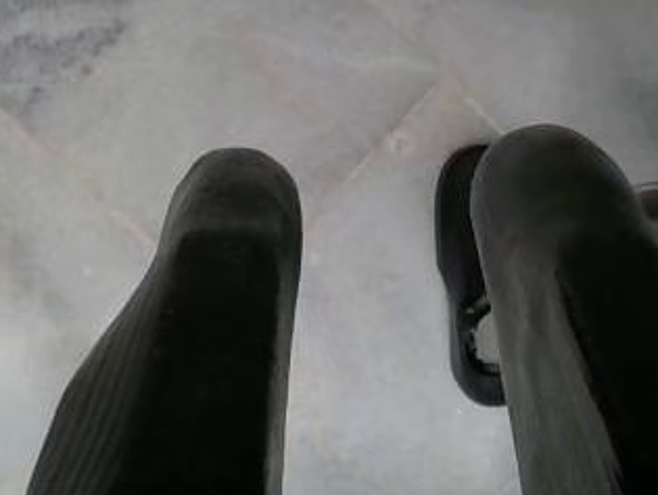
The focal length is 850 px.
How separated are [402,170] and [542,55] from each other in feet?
0.44

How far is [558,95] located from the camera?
0.62m

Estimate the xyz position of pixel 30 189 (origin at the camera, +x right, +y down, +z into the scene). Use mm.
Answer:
(-234, -46, 664)

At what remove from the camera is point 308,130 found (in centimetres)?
64.0

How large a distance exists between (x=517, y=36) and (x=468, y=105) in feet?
0.20

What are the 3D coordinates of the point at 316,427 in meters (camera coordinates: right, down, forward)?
(-0.010, 0.139, 0.686)

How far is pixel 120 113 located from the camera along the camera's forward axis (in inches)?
25.46

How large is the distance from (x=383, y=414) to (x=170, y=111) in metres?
0.29

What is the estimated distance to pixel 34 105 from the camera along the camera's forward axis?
65.0 cm

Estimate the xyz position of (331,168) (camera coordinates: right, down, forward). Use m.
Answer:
(0.001, -0.061, 0.645)

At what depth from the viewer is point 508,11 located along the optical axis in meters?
0.61

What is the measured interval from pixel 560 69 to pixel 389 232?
0.580 ft

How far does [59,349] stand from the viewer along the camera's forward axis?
0.69 metres

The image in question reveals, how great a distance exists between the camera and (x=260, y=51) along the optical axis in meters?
0.63

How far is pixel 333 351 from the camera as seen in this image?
67.3 centimetres

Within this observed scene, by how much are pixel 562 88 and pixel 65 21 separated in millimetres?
380

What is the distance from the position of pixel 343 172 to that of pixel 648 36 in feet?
0.81

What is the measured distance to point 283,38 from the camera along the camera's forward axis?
0.63 metres
